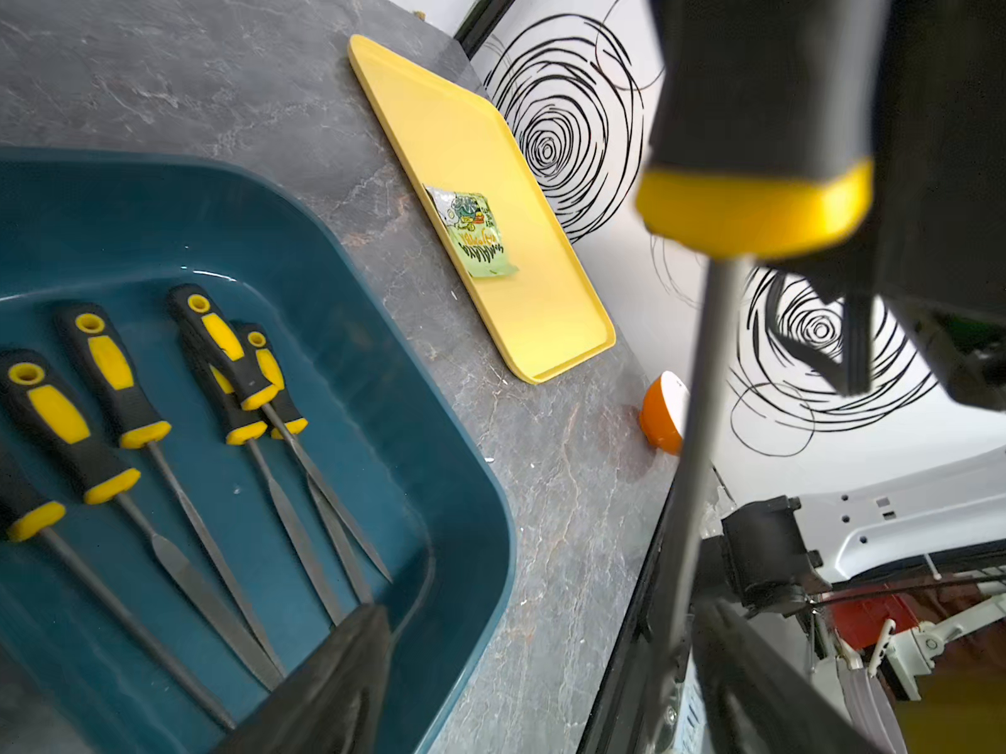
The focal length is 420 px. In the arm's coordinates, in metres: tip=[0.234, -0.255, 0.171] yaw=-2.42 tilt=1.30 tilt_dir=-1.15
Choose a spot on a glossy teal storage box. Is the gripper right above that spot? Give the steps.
Glossy teal storage box: at (60, 226)
Going straight down, the gripper lands at: (263, 685)
Gap right in the image ~ -0.141 m
Gap up in the image ~ 0.131 m
Image right, in the arm's axes = (cos(yaw), sin(yaw)) = (cos(-2.42), sin(-2.42)) = (-0.751, -0.661)
Image up, in the arm's axes = (-sin(yaw), cos(yaw)) = (0.661, -0.751)
Move = gap right * image right + gap up * image up = -0.141 * (-0.751, -0.661) + 0.131 * (0.661, -0.751) = (0.192, -0.005) m
Goal = tip + move = (0.234, -0.255) + (0.192, -0.005) = (0.426, -0.260) m
Distance to move = sqrt(0.192**2 + (-0.005)**2) = 0.192 m
Lined up (within 0.02 m)? 0.192 >= 0.02, so no
